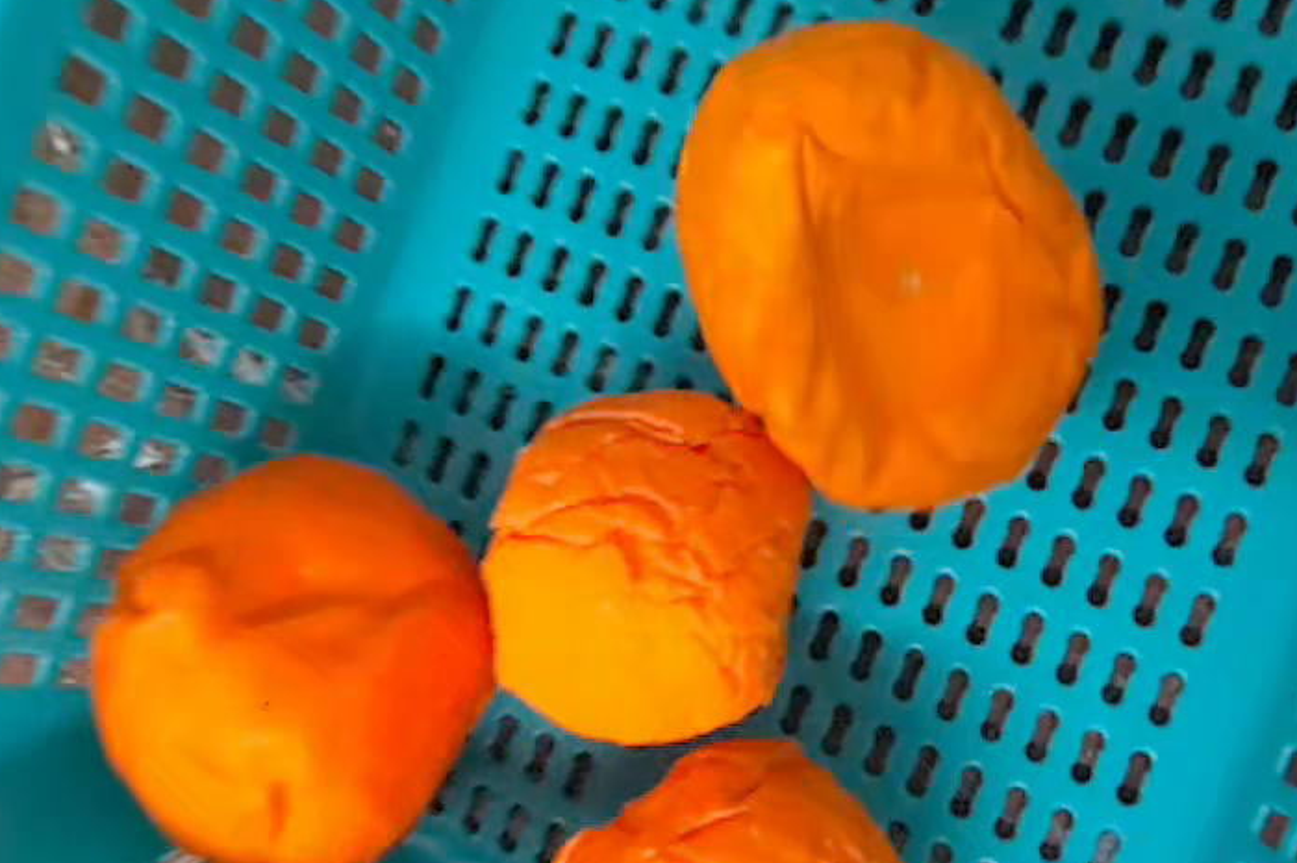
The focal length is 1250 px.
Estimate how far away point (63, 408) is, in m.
0.22
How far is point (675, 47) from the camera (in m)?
0.27
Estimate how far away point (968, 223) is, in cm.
18.6
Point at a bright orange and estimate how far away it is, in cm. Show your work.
Pixel: (295, 632)
Endpoints: (145, 540), (434, 793)
Span in the image = sqrt((434 - 145)**2 + (793 - 540)**2) = 384 px
True span ~ 6.4 cm
Depth = focal length * true span / span in the image = 1250 * 6.4 / 384 = 20.8 cm
